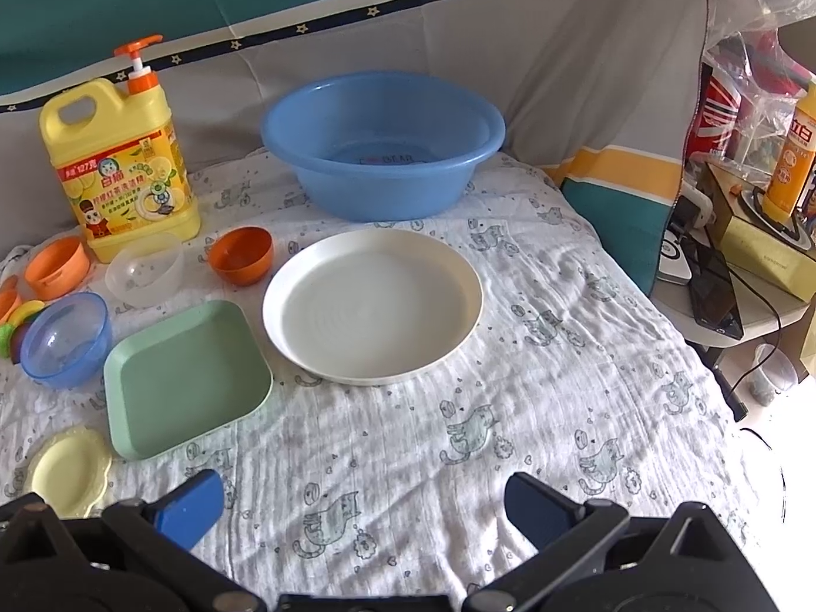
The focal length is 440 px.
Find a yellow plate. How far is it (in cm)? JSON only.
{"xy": [67, 473], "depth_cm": 29.5}
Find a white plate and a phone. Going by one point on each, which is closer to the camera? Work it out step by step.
White plate: pixel (370, 306), depth ≈ 38.4 cm
Phone: pixel (709, 285), depth ≈ 42.4 cm
Comparison: 38.4 < 42.4
Closer: white plate
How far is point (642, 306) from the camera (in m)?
0.37
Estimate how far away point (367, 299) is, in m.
0.39
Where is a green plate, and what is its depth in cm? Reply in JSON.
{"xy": [194, 372], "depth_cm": 35.3}
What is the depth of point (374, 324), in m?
0.37
